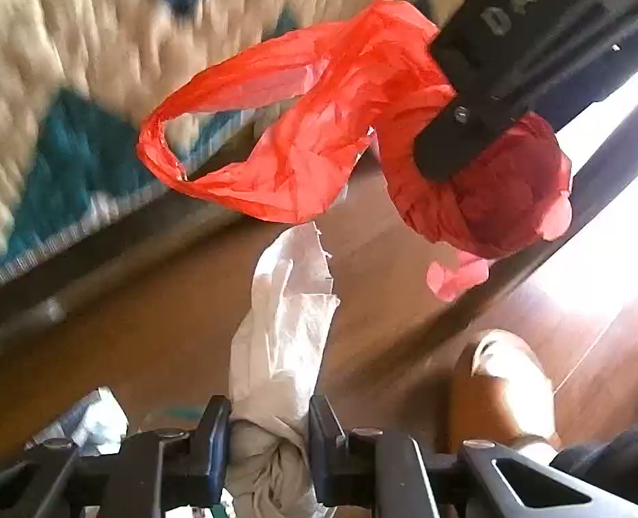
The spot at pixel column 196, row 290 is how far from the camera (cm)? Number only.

52.7

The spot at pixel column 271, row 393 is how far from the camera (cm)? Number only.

13.0

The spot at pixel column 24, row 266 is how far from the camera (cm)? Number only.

30.7

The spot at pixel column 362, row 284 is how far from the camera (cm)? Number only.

56.6

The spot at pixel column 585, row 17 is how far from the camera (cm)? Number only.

9.3

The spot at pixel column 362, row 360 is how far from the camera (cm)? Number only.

52.1

